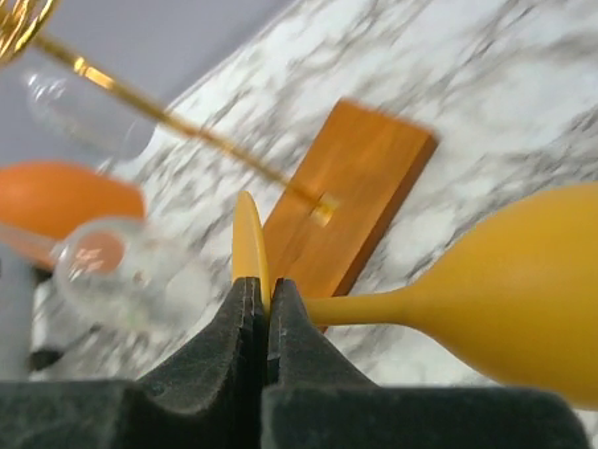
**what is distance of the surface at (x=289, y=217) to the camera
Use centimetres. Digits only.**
51.6

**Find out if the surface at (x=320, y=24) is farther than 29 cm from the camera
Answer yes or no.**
Yes.

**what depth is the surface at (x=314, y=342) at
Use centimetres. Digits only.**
9.6

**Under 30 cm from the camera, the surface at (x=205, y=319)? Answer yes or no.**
No.

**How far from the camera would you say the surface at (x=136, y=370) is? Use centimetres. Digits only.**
61.4

